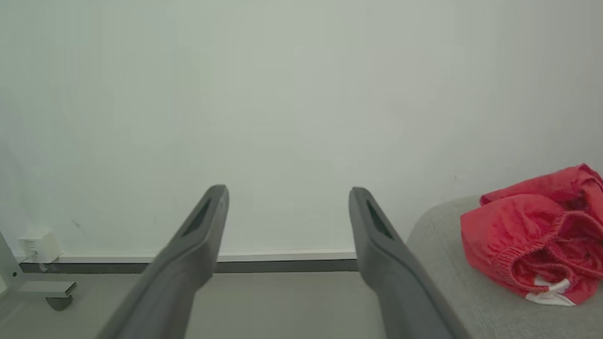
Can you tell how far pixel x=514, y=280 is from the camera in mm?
around 271 mm

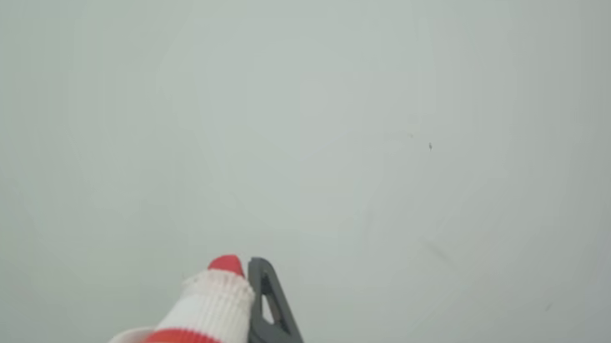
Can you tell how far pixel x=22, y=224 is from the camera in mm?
around 725 mm

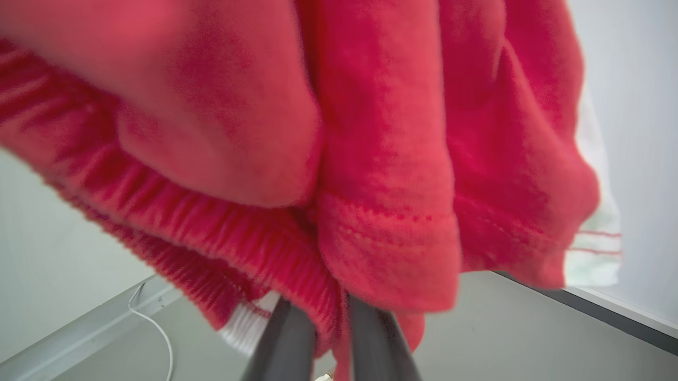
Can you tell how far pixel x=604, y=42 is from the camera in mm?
around 373 mm

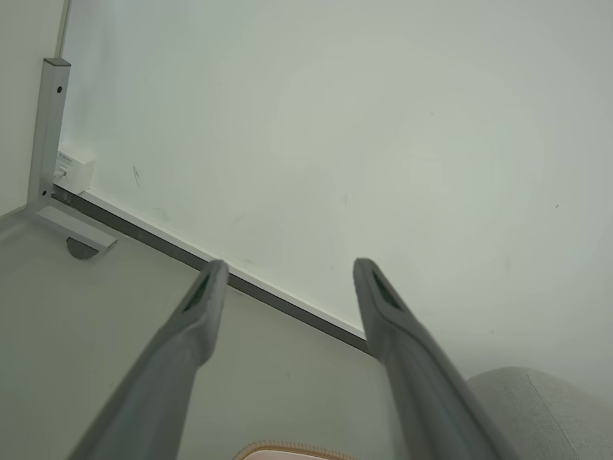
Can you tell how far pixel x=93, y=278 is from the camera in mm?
around 640 mm

